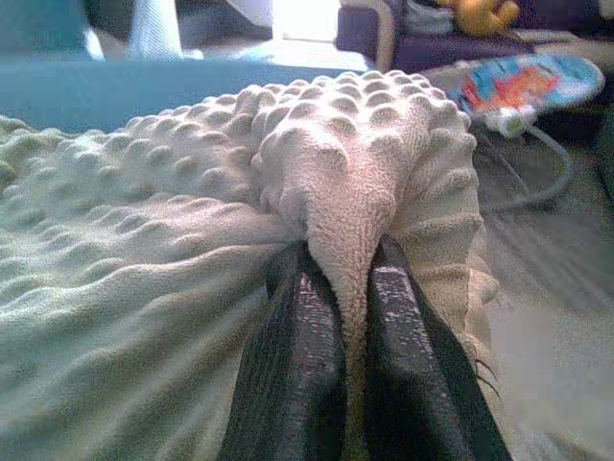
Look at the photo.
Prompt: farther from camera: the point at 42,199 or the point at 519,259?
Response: point at 519,259

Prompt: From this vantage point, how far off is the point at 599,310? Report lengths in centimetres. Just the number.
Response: 87.2

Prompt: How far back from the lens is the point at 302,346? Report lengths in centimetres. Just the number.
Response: 5.9

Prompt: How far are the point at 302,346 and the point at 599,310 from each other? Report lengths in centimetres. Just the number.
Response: 105.5

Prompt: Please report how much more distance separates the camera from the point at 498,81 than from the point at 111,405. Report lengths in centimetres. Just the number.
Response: 114.3

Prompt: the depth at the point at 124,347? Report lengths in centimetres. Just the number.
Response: 8.2

